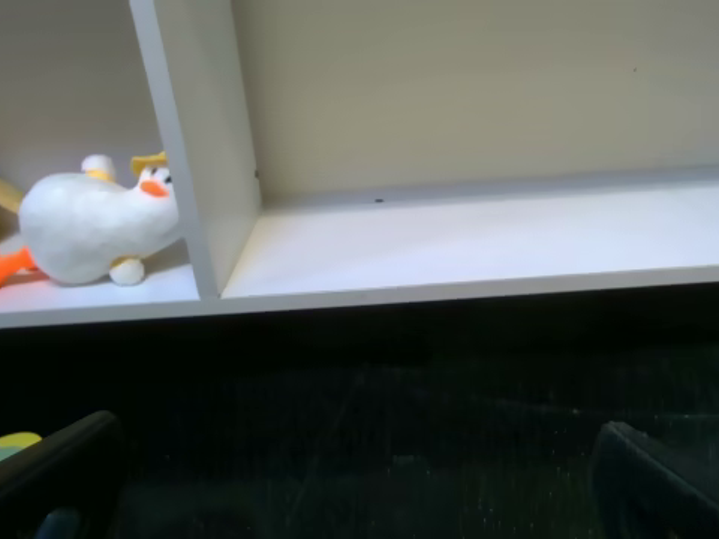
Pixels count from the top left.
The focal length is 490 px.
is the divider at pixel (x=195, y=150) closer than 200 millimetres to the camera
Return JSON.

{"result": false}

From the camera's point of view, which is nearer: pixel (x=158, y=57) or pixel (x=243, y=207)? Return JSON.

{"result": "pixel (x=158, y=57)"}

Report the point-to-point distance between pixel (x=575, y=228) and the divider at pixel (x=195, y=150). Report lengths in mm. Return JSON.

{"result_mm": 277}

